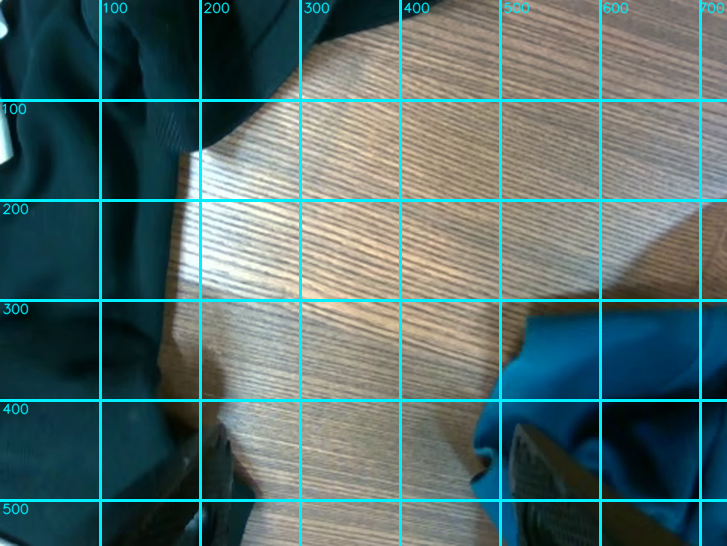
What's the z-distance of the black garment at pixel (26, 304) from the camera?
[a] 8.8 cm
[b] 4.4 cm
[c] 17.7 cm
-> c
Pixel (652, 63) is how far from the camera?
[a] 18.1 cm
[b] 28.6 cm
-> a
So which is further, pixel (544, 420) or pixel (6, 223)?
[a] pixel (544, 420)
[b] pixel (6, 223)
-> a
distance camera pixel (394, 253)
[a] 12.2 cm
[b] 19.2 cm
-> b
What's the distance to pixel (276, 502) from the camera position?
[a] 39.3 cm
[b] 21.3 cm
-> b
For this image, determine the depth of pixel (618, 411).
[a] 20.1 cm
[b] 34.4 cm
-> a
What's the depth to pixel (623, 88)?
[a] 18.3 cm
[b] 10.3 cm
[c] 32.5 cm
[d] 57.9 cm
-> a
